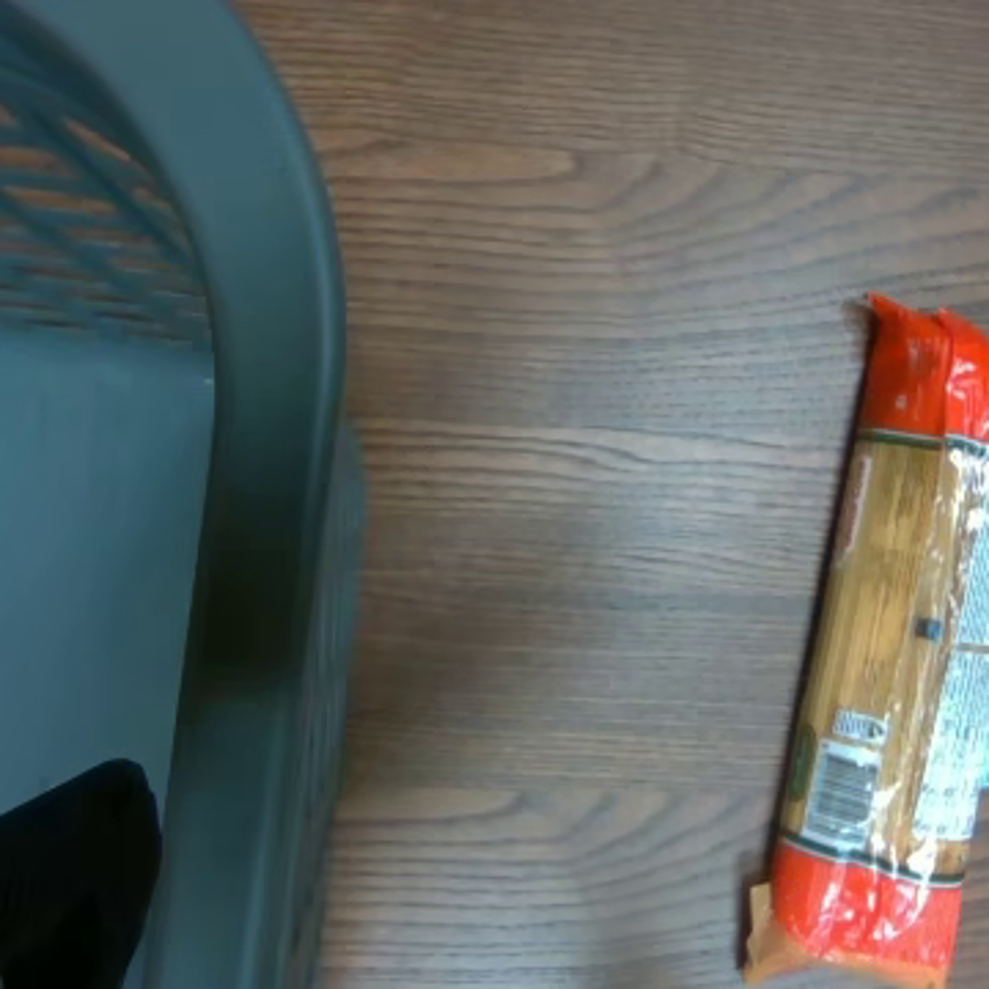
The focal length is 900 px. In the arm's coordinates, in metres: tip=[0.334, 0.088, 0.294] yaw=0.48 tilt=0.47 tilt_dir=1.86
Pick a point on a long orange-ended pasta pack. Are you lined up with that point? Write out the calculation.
Long orange-ended pasta pack: at (858, 905)
Spot straight below the gripper: (546, 576)
Gap right in the image: about 0.131 m
Gap up in the image: about -0.137 m
Image right, in the arm's axes = (cos(yaw), sin(yaw)) = (cos(0.48), sin(0.48)) = (0.887, 0.462)
Image up, in the arm's axes = (-sin(yaw), cos(yaw)) = (-0.462, 0.887)
Move = gap right * image right + gap up * image up = 0.131 * (0.887, 0.462) + (-0.137) * (-0.462, 0.887) = (0.179, -0.061) m
New position = tip + move = (0.334, 0.088) + (0.179, -0.061) = (0.513, 0.027) m
Distance to move = sqrt(0.179^2 + (-0.061)^2) = 0.189 m
Lined up (within 0.02 m)? 0.189 >= 0.02, so no
